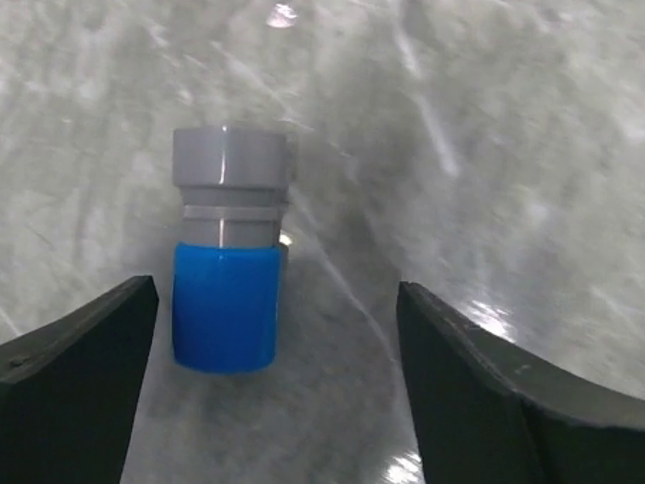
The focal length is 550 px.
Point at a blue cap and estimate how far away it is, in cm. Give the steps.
Pixel: (226, 286)
Edge pixels: (222, 373), (228, 248)
Size in pixels = √((228 - 222)² + (373 - 248)²) = 125 px
Physical size ≈ 3.1 cm
Depth = focal length · physical size / size in pixels = 550 · 3.1 / 125 = 13.6 cm
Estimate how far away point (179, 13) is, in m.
0.16
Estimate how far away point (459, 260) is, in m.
0.16
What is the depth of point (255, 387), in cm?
16.0
